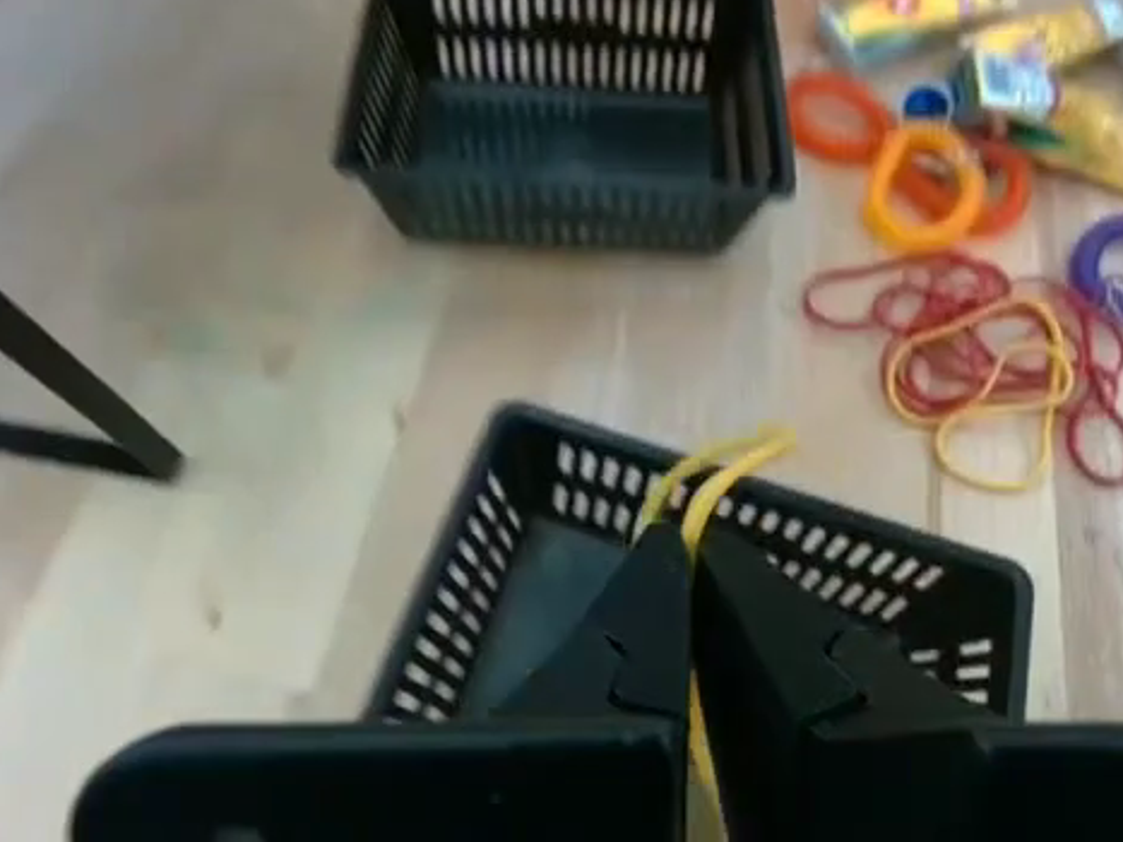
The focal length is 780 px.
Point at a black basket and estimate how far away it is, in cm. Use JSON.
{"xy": [563, 121], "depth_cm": 33.7}
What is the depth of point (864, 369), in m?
0.30
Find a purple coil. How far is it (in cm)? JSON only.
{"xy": [1109, 292], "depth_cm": 31.7}
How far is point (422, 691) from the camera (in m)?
0.21
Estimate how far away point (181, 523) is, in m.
0.25
